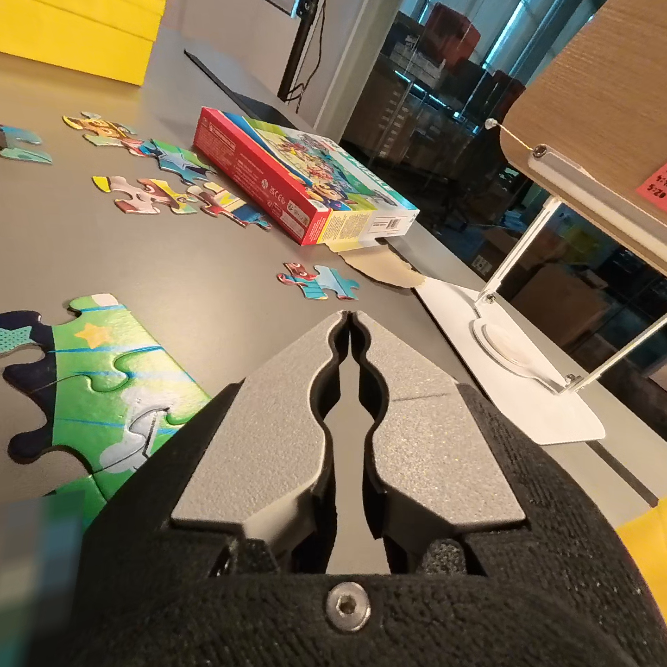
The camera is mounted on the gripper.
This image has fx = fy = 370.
The estimated depth of the spot at column 242, row 305 from the camera is 0.26 m.
The spot at column 395, row 110 lies at roughly 3.52 m from the camera.
A straight line from the spot at column 609, row 373 to the spot at column 593, row 293 would be 0.74 m long.
Looking through the camera, the spot at column 389, row 155 is about 3.91 m away.
The camera is separated from the spot at column 609, row 373 by 2.75 m.
Relative to the camera, the spot at column 97, row 114 sits at a depth of 0.37 m.
The spot at column 166, row 550 appears at a camera distance of 0.06 m.
The spot at column 593, row 293 lies at roughly 2.44 m from the camera.
